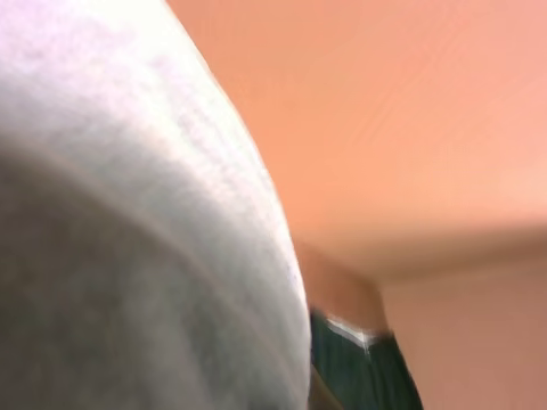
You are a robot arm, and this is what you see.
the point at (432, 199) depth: 67 cm
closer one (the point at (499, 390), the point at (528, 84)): the point at (528, 84)
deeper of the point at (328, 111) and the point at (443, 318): the point at (443, 318)
